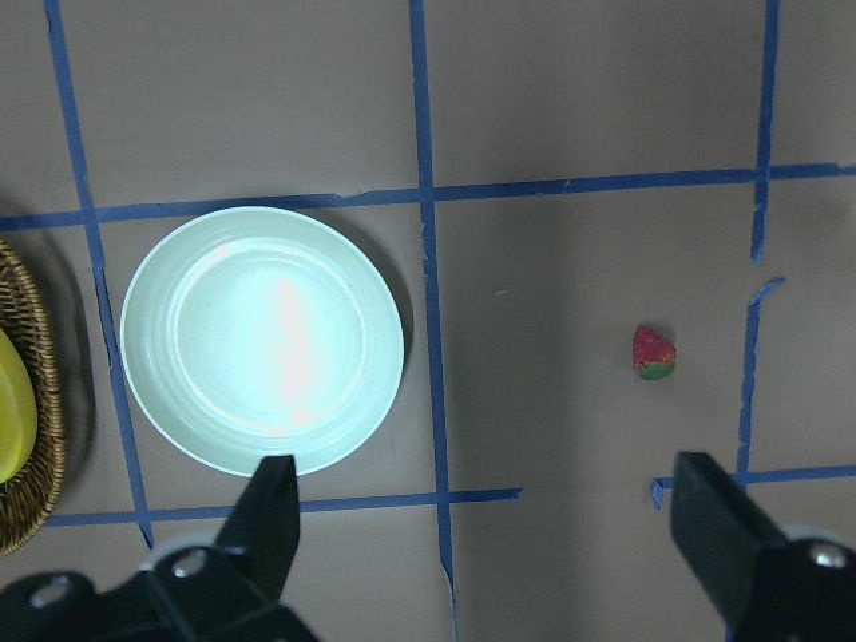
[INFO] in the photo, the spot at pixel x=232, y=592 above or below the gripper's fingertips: Below.
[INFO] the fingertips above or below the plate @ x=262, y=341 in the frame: Below.
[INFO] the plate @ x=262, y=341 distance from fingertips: 13 in.
